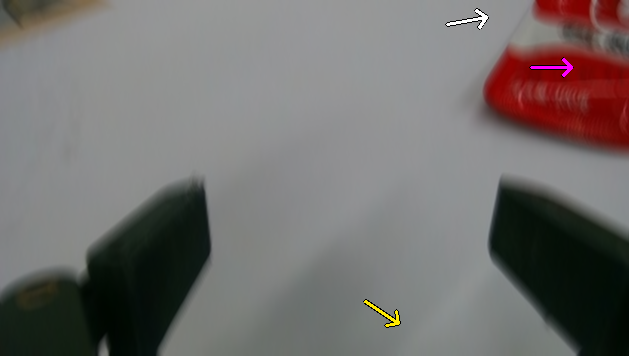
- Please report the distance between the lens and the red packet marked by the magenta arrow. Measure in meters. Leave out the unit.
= 0.181
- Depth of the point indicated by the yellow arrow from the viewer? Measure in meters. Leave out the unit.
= 0.133
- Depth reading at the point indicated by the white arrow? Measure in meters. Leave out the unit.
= 0.249
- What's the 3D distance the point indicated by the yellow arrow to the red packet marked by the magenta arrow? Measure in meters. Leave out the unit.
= 0.173
